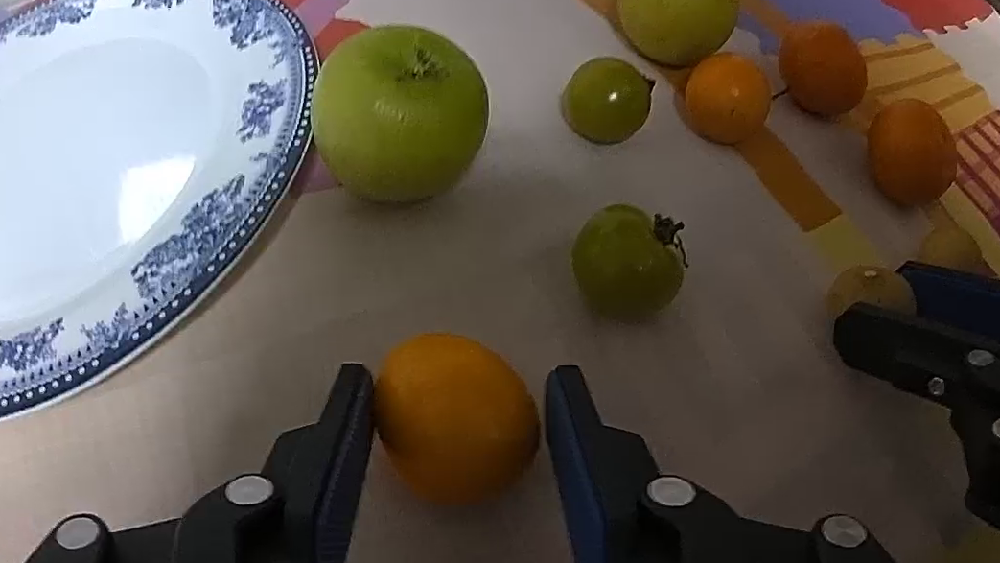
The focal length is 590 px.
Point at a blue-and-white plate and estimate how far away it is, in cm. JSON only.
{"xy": [90, 163], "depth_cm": 17.5}
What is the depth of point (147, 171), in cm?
17.3
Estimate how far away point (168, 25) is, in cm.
21.9
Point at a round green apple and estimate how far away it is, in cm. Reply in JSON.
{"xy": [399, 102], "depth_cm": 14.1}
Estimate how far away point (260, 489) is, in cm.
7.6
